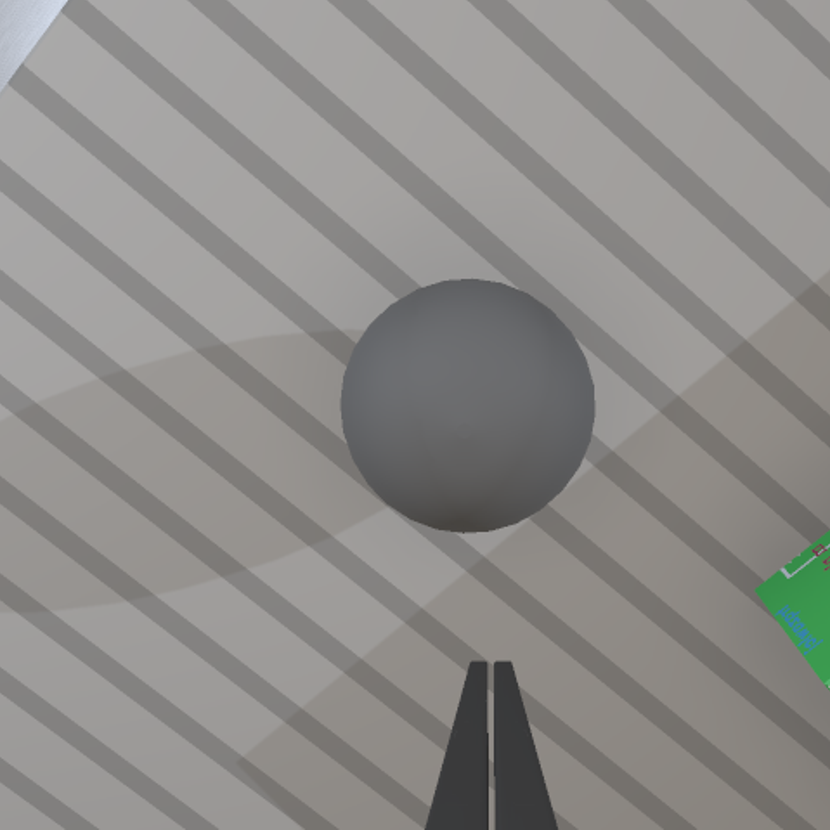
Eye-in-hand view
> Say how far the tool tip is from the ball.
About 96 mm.
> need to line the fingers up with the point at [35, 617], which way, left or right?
Left.
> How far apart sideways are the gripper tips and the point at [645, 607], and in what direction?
Right: 48 mm.
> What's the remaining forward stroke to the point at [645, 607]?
About 144 mm.
